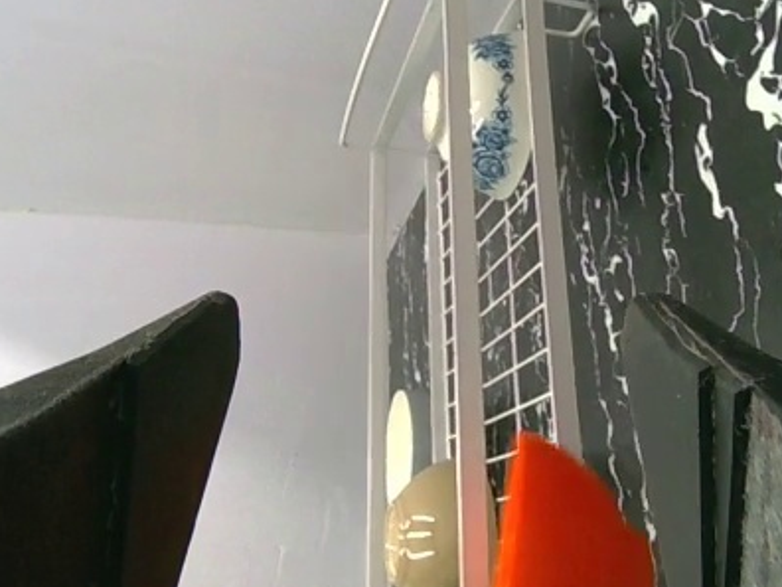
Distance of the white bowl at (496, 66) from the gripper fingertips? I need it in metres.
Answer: about 0.364 meters
